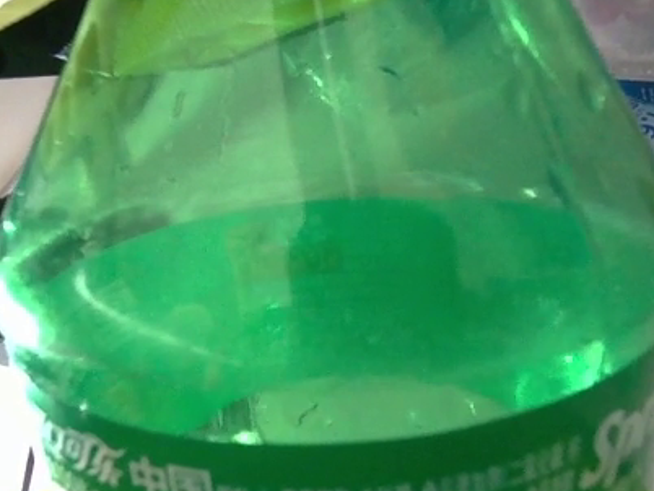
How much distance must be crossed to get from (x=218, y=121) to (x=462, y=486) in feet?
0.11

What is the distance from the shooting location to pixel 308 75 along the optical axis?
0.05m

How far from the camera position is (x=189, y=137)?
52 millimetres

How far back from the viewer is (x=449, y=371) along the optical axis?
0.04 m

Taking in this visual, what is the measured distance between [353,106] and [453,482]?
2.9 centimetres

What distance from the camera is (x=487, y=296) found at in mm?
46

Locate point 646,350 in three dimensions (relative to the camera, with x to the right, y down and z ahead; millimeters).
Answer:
(24, 8, 47)

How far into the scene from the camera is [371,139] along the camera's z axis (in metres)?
0.05

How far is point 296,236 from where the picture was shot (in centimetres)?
4.7

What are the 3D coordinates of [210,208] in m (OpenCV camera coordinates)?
(-0.009, -0.003, 0.049)

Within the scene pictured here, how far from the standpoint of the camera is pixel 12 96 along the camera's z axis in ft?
2.08

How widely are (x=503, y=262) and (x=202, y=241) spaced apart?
0.02 metres

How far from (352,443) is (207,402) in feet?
0.03

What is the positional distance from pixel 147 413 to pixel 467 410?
22mm

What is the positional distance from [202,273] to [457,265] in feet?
0.06

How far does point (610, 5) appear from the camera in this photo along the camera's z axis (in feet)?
0.93

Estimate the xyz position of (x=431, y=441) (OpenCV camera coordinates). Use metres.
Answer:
(0.007, 0.013, 0.040)

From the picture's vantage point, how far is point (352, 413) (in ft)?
0.14
